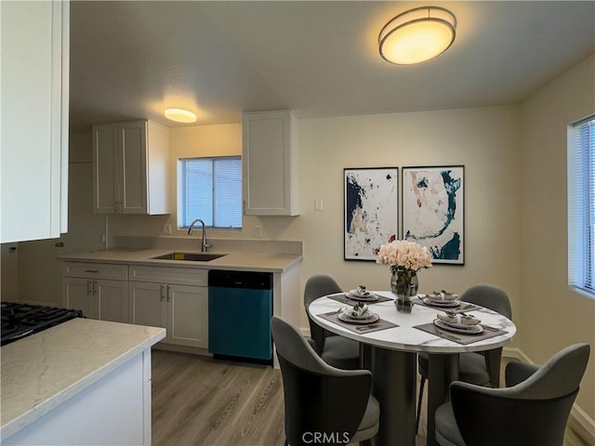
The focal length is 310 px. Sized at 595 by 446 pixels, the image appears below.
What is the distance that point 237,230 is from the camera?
3553 mm

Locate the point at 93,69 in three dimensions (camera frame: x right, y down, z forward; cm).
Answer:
(-143, -108, 215)

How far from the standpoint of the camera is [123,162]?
3.44 meters

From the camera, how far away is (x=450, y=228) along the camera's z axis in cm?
298

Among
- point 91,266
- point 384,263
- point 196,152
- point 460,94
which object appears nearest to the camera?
point 384,263

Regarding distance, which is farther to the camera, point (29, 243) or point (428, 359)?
point (29, 243)

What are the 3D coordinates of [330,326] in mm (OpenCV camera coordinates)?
(172, 542, 1602)

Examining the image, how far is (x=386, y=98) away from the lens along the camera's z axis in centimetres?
272

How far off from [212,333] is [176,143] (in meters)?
2.28

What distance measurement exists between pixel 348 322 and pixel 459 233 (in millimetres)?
1908

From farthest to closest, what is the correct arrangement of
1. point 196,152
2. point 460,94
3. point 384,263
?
point 196,152, point 460,94, point 384,263

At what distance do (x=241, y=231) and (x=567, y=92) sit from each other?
307 centimetres

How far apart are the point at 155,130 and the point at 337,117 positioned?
2050mm

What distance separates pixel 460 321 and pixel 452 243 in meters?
1.59

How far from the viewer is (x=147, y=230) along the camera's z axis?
3832 millimetres

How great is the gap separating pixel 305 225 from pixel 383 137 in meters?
1.22

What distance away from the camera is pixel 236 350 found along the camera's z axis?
2.76 metres

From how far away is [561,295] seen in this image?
7.32ft

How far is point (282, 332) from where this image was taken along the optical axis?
1402 mm

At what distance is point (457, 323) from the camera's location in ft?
5.03

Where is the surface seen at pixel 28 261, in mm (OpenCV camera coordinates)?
(-3736, 536, 4254)

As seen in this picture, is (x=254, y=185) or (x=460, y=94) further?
(x=254, y=185)

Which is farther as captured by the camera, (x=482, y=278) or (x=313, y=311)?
(x=482, y=278)
